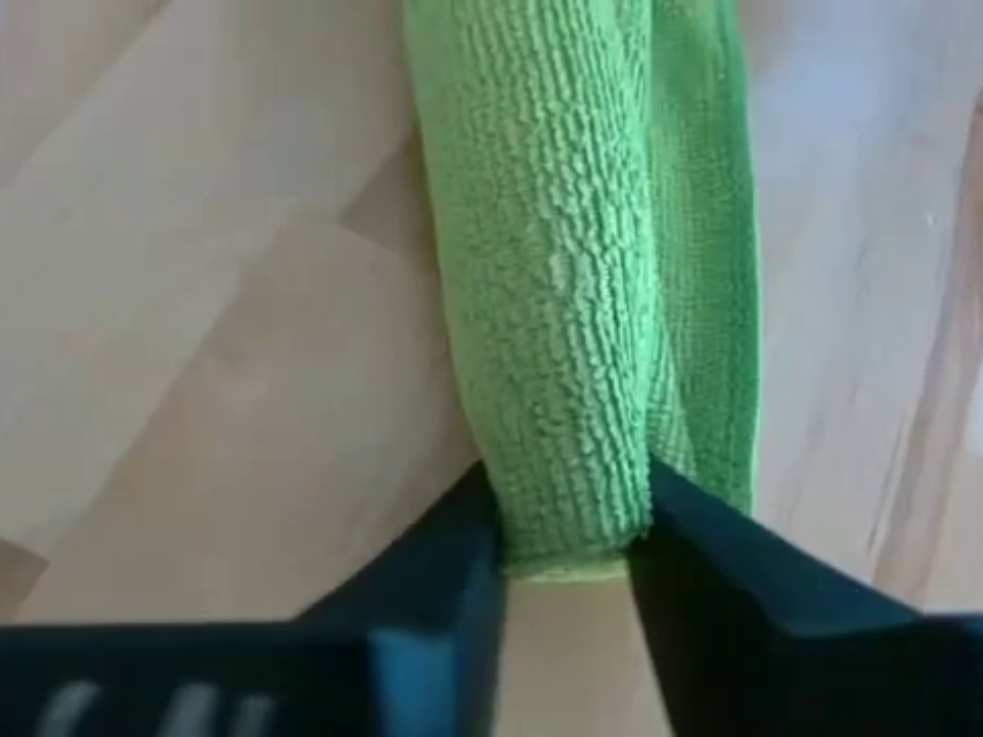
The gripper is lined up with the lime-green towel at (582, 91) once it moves 0.1 in right and 2.4 in up.
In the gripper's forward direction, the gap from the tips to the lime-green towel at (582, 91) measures 0.7 in.
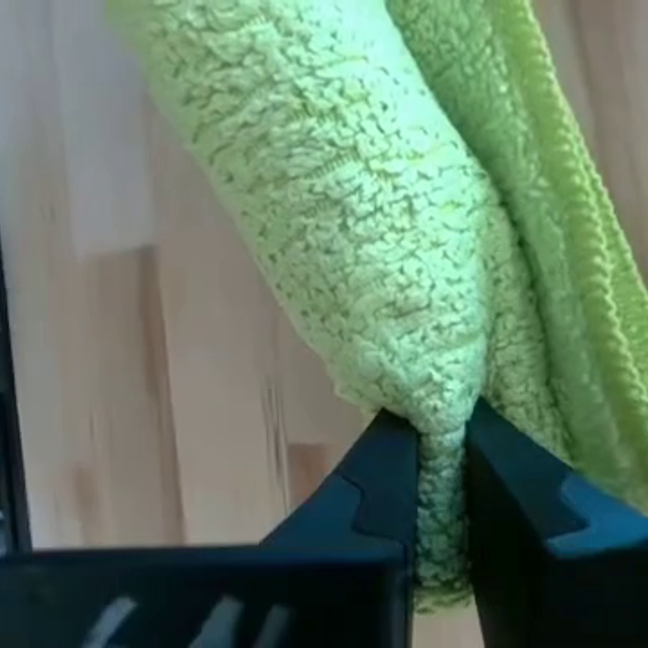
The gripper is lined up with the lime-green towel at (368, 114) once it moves 0.5 in left and 2.2 in up.
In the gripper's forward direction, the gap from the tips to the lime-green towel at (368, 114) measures 0.2 in.
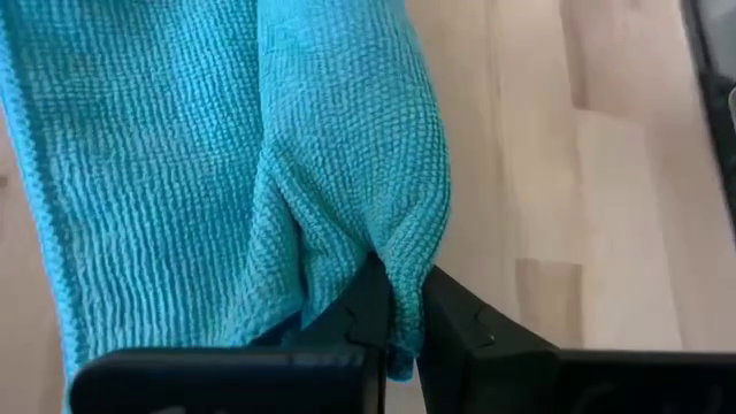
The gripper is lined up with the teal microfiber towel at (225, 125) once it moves 2.0 in left and 1.6 in up.
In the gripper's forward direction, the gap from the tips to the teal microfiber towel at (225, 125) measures 0.5 in.
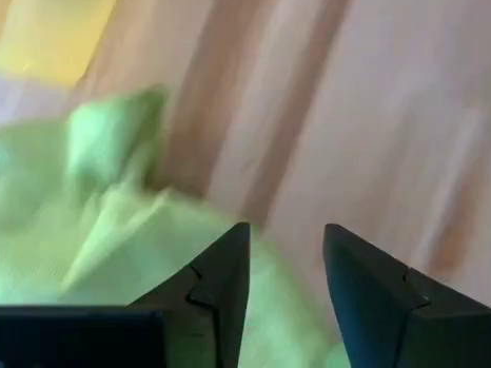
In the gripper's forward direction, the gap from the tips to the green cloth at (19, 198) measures 4.4 in.
